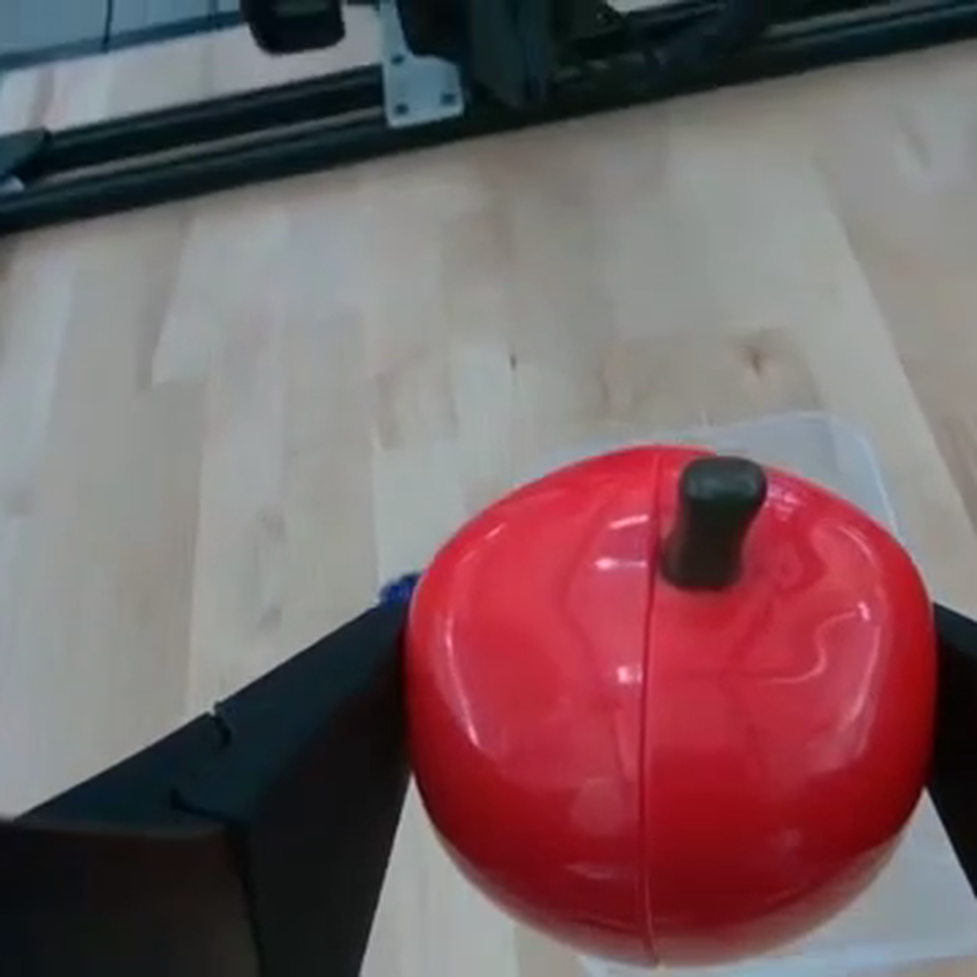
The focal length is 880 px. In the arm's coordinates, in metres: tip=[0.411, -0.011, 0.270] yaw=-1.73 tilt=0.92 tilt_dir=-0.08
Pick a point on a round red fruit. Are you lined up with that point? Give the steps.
Round red fruit: at (668, 690)
Where the gripper would land if lowered vertically: (674, 650)
Offset right in the picture ≈ 0.000 m
Offset up in the picture ≈ -0.016 m
Picture right, in the arm's axes = (cos(yaw), sin(yaw)) = (cos(-1.73), sin(-1.73)) = (-0.159, -0.987)
Picture up, in the arm's axes = (-sin(yaw), cos(yaw)) = (0.987, -0.159)
Move = offset right × picture right + offset up × picture up = 0.000 × (-0.159, -0.987) + (-0.016) × (0.987, -0.159) = (-0.016, 0.003) m
Goal = tip + move = (0.411, -0.011) + (-0.016, 0.003) = (0.395, -0.008) m
Length of the move = √((-0.016)² + 0.003²) = 0.016 m
Lined up (within 0.02 m)? 0.016 < 0.02, so yes
